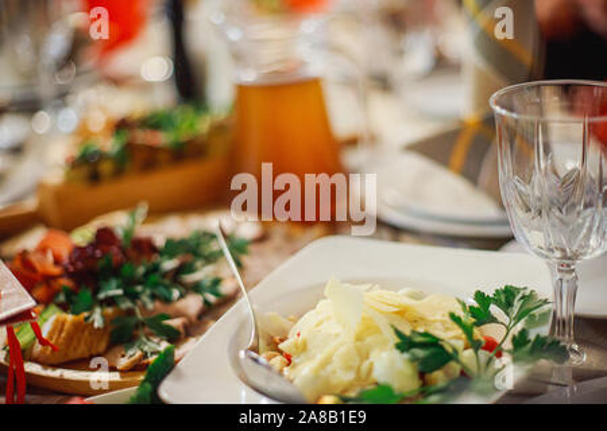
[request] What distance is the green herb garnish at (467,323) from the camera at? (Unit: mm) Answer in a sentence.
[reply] It's roughly 651 millimetres from the lens.
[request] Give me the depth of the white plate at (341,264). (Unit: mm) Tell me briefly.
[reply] Somewhere near 768 millimetres.
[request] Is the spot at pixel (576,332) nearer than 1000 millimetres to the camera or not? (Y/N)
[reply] Y
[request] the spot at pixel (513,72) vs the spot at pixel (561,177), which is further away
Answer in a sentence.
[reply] The spot at pixel (513,72) is the more distant one.
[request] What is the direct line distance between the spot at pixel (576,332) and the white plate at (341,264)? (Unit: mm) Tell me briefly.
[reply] 164 millimetres
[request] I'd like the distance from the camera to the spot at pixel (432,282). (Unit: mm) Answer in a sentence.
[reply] The spot at pixel (432,282) sits about 729 millimetres away.
